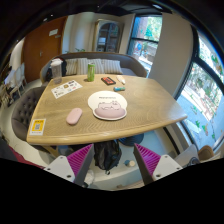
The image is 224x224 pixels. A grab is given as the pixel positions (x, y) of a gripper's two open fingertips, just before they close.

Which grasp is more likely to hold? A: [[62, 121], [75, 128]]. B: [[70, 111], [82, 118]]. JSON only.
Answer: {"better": "B", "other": "slips"}

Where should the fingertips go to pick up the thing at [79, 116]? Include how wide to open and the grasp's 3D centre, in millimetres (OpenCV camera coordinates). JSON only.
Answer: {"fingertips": [[67, 114], [81, 118]], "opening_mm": 81, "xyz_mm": [-181, 23, 394]}

